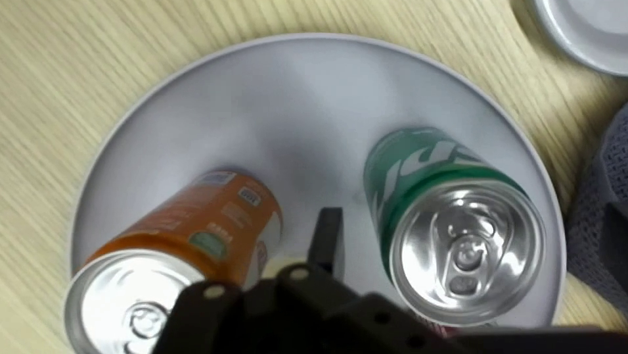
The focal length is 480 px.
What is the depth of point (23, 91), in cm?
23.9
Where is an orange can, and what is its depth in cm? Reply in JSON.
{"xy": [200, 215], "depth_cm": 18.5}
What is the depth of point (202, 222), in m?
0.18
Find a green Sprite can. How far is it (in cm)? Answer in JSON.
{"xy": [418, 154], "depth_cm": 19.0}
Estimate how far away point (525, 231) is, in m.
0.16
